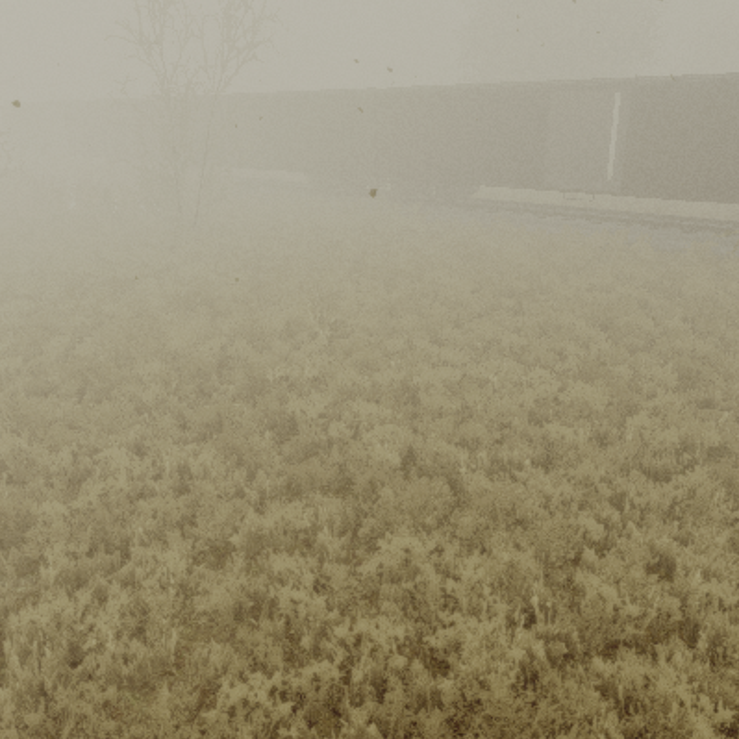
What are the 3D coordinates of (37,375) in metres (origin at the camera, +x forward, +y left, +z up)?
(10.76, 5.97, -0.04)

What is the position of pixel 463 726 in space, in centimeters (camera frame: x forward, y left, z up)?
(488, -71, -263)

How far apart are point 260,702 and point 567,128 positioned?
23911 mm

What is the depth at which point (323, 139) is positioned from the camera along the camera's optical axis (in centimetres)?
2692

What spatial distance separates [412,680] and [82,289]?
1328 centimetres

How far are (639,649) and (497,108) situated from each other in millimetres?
19985

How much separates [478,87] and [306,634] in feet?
69.9

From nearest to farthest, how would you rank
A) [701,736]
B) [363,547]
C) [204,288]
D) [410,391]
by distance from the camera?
[701,736], [363,547], [410,391], [204,288]

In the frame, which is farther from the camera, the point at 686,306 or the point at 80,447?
the point at 686,306

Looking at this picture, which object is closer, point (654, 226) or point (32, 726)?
point (32, 726)

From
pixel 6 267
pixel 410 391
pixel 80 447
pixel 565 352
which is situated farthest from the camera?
pixel 6 267

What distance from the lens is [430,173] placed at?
24.0m

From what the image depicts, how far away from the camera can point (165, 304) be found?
547 inches

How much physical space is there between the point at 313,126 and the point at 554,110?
1103 centimetres

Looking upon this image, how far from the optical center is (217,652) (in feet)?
18.2

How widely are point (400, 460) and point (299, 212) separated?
19.7 metres

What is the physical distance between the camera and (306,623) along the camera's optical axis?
587cm

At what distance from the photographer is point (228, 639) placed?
5.96 m

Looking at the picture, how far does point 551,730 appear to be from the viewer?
4.86 metres

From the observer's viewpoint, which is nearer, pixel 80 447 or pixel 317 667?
pixel 317 667

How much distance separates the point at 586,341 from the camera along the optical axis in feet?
38.2
